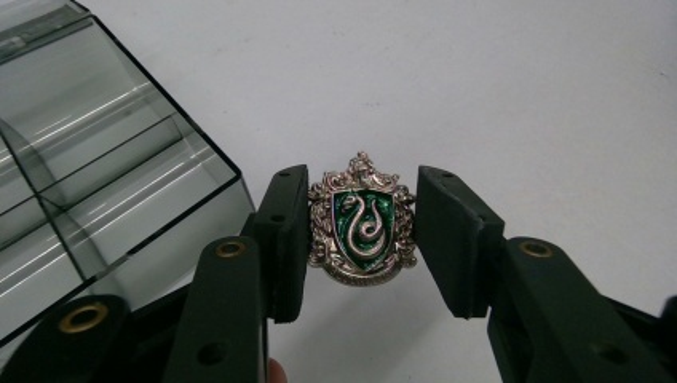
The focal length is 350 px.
The picture puts the small metal badge at column 363, row 221 at a depth of 0.098 m.
The camera sees the box at column 87, row 168 at a depth of 0.142 m.
The actual distance between the box at column 87, row 168 and the small metal badge at column 363, row 221 is close to 0.121 m.
From the viewpoint of this photo, the point at column 597, row 110 is 0.190 m away.
From where the picture was taken, the point at column 27, row 267 is about 0.144 m away.
The estimated depth of the point at column 658, row 284 from the camera is 0.144 m.
